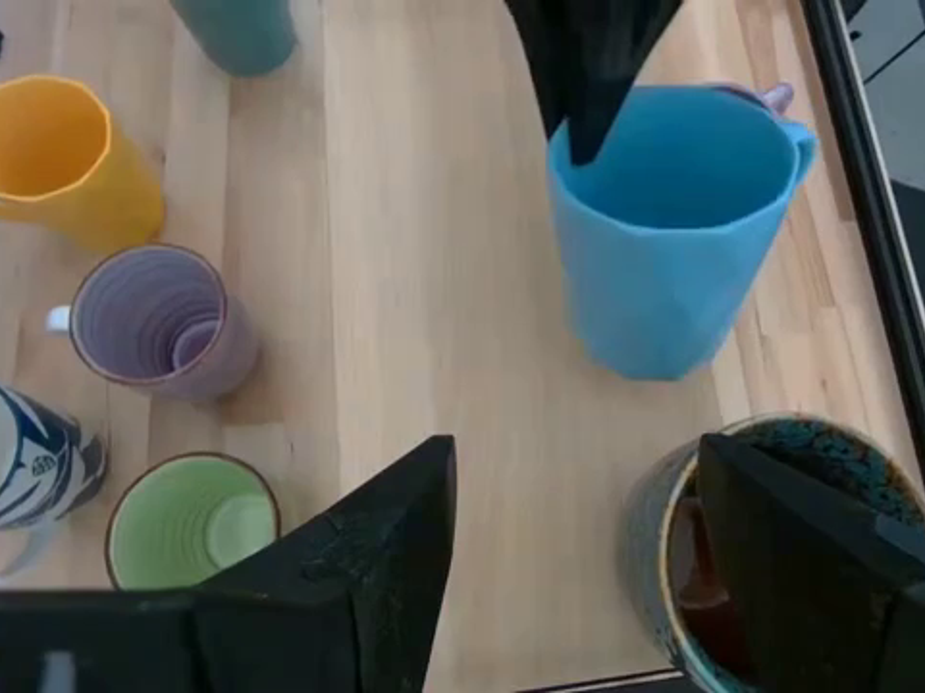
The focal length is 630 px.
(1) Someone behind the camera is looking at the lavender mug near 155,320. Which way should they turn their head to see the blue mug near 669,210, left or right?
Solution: right
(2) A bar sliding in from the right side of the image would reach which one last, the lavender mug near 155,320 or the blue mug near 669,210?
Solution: the lavender mug
